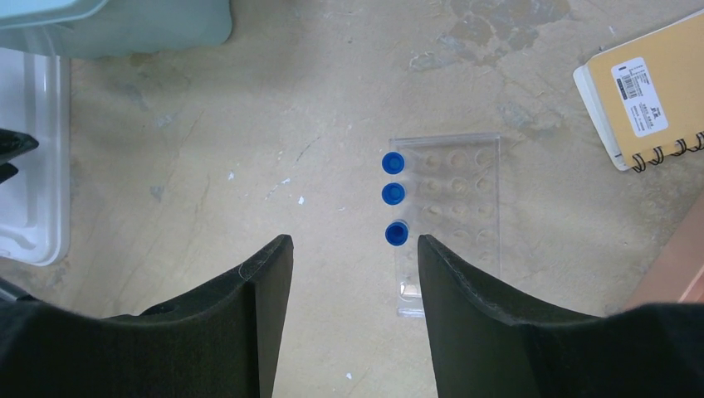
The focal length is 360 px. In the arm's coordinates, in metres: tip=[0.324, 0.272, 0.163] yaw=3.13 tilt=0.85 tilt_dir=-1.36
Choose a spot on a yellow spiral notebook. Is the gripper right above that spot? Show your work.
Yellow spiral notebook: pixel (638, 82)
Spot straight below the gripper: (400, 210)
Offset right in the picture: about 0.160 m
Offset up in the picture: about 0.090 m
Picture right, in the arm's axes = (cos(yaw), sin(yaw)) = (cos(3.13), sin(3.13)) = (-1.000, 0.012)
Picture up, in the arm's axes = (-sin(yaw), cos(yaw)) = (-0.012, -1.000)
Move = offset right * picture right + offset up * picture up = 0.160 * (-1.000, 0.012) + 0.090 * (-0.012, -1.000) = (-0.161, -0.088) m
Target = tip + move = (0.324, 0.272) + (-0.161, -0.088) = (0.163, 0.184) m
Length of the move = sqrt((-0.161)^2 + (-0.088)^2) = 0.183 m
Lined up (within 0.02 m)? 0.183 >= 0.02, so no
